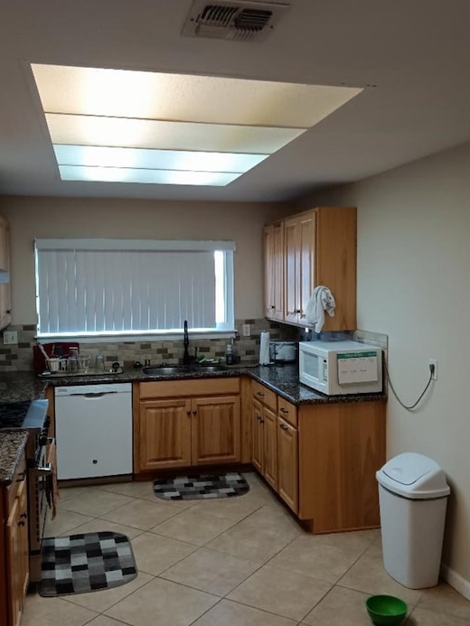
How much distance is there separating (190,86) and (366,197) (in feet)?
7.08

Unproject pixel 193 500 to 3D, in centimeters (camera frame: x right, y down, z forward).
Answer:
(-31, 140, 440)

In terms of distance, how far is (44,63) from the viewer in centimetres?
191

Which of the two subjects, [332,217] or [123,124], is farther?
[332,217]

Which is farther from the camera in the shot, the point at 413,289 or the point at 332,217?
the point at 332,217

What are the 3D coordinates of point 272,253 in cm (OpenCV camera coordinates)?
(33, -53, 523)

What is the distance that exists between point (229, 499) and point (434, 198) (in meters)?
2.62

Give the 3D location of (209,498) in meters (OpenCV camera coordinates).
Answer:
(-0.19, 1.40, 4.45)

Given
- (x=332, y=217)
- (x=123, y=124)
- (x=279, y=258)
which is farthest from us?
(x=279, y=258)

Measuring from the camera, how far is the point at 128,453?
4767 mm

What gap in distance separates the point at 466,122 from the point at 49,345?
377 cm

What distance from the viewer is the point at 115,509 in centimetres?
424

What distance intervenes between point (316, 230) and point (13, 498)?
8.69ft

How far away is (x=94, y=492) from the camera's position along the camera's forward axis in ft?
15.1

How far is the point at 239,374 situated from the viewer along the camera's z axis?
493cm

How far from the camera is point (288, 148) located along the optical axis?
125 inches

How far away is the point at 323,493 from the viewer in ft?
12.4

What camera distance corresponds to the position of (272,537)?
3.77 m

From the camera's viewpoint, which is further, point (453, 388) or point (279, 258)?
point (279, 258)

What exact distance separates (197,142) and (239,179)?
1084mm

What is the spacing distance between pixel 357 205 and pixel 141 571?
110 inches

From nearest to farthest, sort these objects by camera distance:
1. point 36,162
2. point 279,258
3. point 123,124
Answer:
point 123,124, point 36,162, point 279,258

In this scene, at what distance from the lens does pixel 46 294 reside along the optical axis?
510cm
